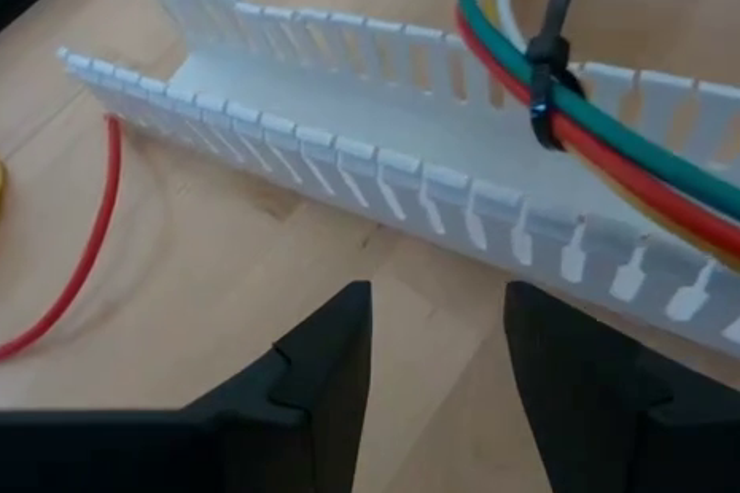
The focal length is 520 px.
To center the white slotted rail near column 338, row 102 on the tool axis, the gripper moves 3.5 cm to the left and 2.7 cm up.
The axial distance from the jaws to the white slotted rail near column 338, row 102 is 12.3 cm.
